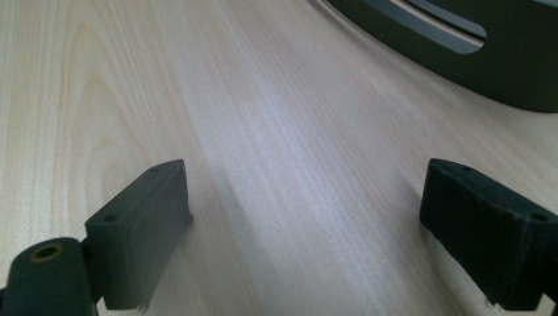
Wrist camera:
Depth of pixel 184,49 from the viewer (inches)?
5.7 in.
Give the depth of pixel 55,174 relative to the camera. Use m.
0.113 m.
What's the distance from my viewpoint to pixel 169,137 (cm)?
12.0 cm.
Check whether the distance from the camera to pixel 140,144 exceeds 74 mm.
Yes.
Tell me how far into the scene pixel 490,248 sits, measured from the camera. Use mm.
64 mm.
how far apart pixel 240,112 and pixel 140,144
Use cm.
4.4 cm.
